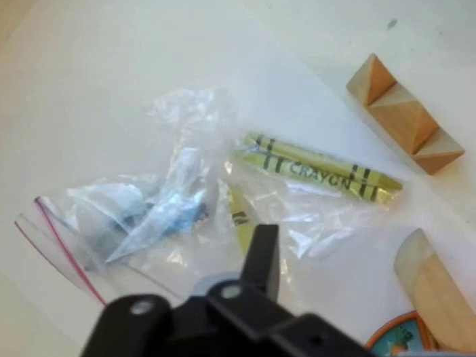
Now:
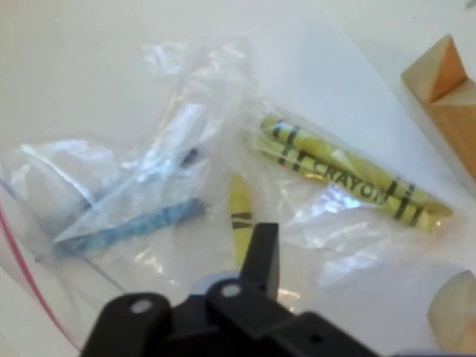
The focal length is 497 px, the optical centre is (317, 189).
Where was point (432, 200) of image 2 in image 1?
[385, 179]
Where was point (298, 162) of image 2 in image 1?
[278, 166]
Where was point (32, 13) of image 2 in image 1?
[54, 80]
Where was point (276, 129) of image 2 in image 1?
[258, 143]
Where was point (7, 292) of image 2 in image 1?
[68, 299]
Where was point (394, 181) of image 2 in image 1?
[353, 170]
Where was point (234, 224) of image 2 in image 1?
[236, 222]
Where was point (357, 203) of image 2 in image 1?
[327, 190]
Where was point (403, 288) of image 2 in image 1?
[373, 249]
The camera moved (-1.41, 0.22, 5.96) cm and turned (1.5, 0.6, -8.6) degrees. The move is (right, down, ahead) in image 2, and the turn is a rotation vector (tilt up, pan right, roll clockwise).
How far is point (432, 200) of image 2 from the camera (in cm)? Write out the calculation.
In image 1: (385, 179)
Lens distortion: small
Without the rotation = (385, 179) rotated by (-1.5, -0.6, 8.6) degrees = (379, 202)
Shift in x = 379 − 432 = -53 px
Pixels from centre = 379 − 317 = 62 px
Depth = (focal length × move right − pixels from centre × move ahead) ÷ shift = (497 × (-1.41) − 62 × 5.96) ÷ (-53) = (-700.77 − 369.52) ÷ (-53) = -1070.29 ÷ (-53) = 20.2 cm
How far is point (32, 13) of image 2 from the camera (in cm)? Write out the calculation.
In image 1: (54, 80)
Lens distortion: small
Without the rotation = (54, 80) rotated by (-1.5, -0.6, 8.6) degrees = (67, 55)
Shift in y = 55 − 13 = 42 px
Pixels from centre = 55 − 189 = -134 px
Depth = (focal length × move down − pixels from centre × move ahead) ÷ shift = (497 × 0.22 − (-134) × 5.96) ÷ 42 = (109.34 − (-798.64)) ÷ 42 = 907.98 ÷ 42 = 21.6 cm
